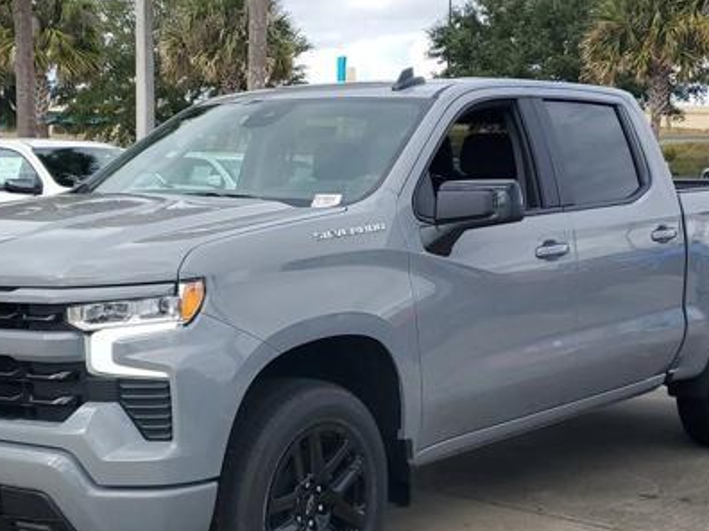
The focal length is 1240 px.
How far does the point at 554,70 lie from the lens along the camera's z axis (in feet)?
176

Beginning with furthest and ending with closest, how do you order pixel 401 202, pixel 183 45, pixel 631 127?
pixel 183 45 → pixel 631 127 → pixel 401 202

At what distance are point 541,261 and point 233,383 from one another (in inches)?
73.1

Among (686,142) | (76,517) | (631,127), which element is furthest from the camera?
(686,142)

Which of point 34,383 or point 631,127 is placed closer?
point 34,383

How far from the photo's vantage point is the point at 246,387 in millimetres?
3866

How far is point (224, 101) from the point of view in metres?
5.75

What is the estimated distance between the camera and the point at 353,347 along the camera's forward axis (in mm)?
4445

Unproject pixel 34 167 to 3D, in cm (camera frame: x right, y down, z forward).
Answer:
(-314, -97, 1219)

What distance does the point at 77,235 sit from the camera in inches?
158

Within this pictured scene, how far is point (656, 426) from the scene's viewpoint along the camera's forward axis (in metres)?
7.62

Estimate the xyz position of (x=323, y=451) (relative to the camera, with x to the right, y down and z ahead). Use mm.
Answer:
(-108, 640, 4241)

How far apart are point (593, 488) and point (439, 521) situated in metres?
0.99

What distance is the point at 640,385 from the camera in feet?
19.8

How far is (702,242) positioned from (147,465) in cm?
368

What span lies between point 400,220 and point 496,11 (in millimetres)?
51869

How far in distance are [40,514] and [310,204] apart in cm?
155

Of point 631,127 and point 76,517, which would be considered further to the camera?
point 631,127

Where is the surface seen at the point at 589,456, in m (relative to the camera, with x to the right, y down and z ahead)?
(1.29, 1.05, 6.80)

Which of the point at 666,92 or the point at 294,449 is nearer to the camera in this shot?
the point at 294,449

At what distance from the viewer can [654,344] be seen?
5.98 m

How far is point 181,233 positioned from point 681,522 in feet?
9.16

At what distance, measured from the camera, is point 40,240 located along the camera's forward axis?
156 inches
